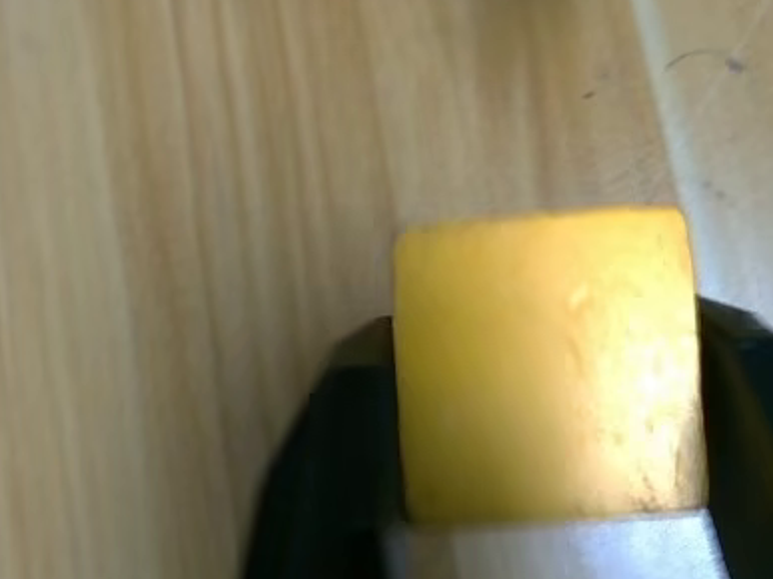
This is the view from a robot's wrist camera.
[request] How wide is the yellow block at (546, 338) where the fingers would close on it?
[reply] 0.039m or so.
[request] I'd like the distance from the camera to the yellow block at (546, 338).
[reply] I'd estimate 0.102m.
